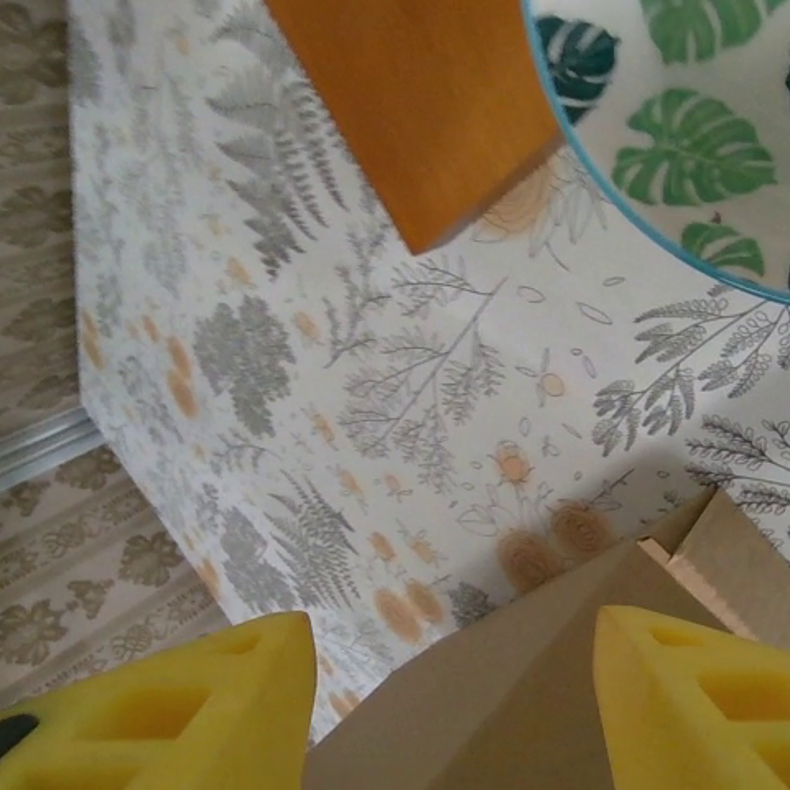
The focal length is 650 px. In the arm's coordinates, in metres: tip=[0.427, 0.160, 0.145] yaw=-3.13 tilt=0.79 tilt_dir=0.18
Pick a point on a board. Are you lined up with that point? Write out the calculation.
Board: pixel (410, 99)
Where the gripper would land if it went straight down: (786, 345)
Gap right in the picture ≈ -0.117 m
Gap up in the picture ≈ 0.052 m
Picture right, in the arm's axes = (cos(yaw), sin(yaw)) = (cos(-3.13), sin(-3.13)) = (-1.000, -0.012)
Picture up, in the arm's axes = (-sin(yaw), cos(yaw)) = (0.012, -1.000)
Move = gap right × picture right + gap up × picture up = -0.117 × (-1.000, -0.012) + 0.052 × (0.012, -1.000) = (0.118, -0.051) m
Target = tip + move = (0.427, 0.160) + (0.118, -0.051) = (0.545, 0.109) m
Distance to move = √(0.118² + (-0.051)²) = 0.129 m
Lined up (within 0.02 m)? 0.129 ≥ 0.02, so no
